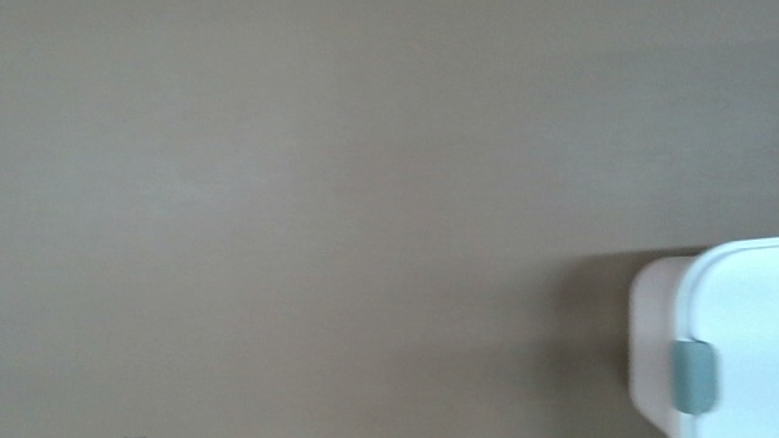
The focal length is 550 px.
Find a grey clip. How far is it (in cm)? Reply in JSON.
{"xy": [697, 377], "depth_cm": 49.1}
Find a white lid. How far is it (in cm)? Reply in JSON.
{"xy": [751, 342], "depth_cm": 49.0}
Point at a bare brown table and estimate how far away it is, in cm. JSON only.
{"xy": [283, 172], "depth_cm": 63.9}
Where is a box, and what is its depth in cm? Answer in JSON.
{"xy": [724, 365], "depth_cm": 49.2}
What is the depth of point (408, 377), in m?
0.657
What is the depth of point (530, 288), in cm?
64.6
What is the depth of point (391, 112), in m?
0.633
